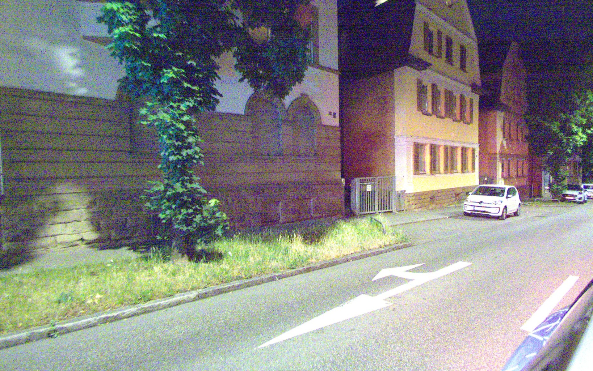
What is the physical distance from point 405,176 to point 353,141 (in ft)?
11.9

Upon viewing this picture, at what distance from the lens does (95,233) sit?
6.43 m

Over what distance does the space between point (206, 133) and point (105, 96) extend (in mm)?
2336

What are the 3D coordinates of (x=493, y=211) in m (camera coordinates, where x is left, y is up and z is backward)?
(-8.69, -1.22, -13.25)

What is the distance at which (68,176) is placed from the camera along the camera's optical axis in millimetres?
6179

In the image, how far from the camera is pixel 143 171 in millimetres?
7026

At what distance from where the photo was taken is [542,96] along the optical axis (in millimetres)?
22810

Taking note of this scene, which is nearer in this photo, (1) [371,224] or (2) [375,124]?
(1) [371,224]

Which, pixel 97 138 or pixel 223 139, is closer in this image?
pixel 97 138

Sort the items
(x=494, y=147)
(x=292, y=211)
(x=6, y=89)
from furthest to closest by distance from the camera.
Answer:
1. (x=494, y=147)
2. (x=292, y=211)
3. (x=6, y=89)

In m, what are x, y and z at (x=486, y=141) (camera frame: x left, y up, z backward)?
(-14.98, 2.98, -23.63)

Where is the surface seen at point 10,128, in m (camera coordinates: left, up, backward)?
(5.15, 0.94, -5.59)

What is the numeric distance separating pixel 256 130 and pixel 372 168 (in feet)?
28.8

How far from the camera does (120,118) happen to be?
6699mm

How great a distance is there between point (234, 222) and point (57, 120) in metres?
4.55

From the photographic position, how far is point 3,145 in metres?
5.47

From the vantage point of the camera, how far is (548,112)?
22.3 meters

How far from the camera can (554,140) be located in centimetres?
2208

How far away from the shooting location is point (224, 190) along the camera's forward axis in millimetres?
8307

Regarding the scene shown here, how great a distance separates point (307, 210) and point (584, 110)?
24176mm

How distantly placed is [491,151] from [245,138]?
22.2 m

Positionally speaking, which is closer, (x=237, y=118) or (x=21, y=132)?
(x=21, y=132)

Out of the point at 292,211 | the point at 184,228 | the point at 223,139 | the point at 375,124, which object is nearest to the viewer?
the point at 184,228
